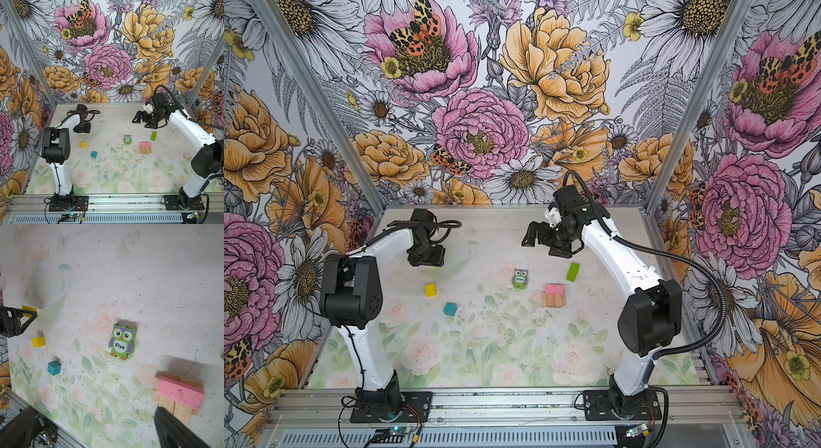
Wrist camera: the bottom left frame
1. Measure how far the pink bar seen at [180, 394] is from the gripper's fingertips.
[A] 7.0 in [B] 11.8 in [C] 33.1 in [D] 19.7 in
[A]
